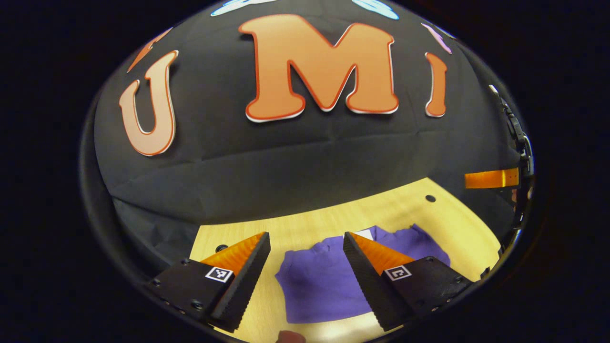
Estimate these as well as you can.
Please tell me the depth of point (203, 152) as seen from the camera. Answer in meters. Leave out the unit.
0.309

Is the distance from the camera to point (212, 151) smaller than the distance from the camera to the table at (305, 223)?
Yes

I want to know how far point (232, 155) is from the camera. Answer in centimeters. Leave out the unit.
33.0

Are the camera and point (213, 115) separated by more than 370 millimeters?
No

